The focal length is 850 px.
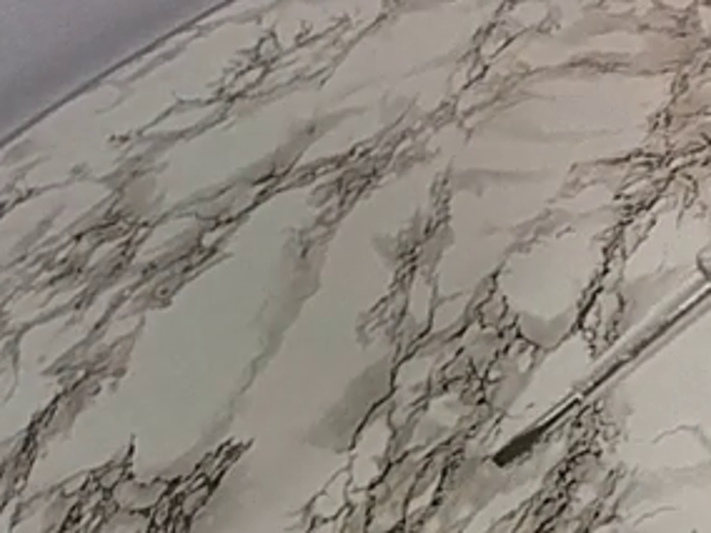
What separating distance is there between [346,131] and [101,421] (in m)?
0.23

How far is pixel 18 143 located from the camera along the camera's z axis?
560mm

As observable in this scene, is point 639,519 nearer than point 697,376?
Yes

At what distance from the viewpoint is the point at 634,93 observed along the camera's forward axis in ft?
1.70

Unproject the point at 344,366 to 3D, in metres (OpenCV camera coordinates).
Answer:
(-0.005, 0.047, 0.396)

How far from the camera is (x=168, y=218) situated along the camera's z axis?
48.3 cm

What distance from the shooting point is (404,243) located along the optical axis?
44.5 centimetres

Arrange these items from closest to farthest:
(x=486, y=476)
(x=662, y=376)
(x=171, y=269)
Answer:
(x=486, y=476) < (x=662, y=376) < (x=171, y=269)

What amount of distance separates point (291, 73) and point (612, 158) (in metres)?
0.22

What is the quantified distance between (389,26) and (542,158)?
18.2 centimetres

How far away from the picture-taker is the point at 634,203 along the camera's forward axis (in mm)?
449

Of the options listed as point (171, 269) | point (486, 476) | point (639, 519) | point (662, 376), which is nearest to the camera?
point (639, 519)

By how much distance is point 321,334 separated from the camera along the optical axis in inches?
16.17

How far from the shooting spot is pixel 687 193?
1.482 ft

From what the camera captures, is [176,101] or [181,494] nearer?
[181,494]

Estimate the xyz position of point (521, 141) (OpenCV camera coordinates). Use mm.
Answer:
(98, -76, 495)

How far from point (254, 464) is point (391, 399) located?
0.226 ft

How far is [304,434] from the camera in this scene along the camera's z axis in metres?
0.37

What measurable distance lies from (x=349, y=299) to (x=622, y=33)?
0.30m

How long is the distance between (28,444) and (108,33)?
0.35 meters

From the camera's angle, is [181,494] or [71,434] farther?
[71,434]

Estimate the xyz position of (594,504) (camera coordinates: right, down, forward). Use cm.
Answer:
(9.9, 9.8, 33.2)

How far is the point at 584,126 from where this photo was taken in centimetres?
49.9
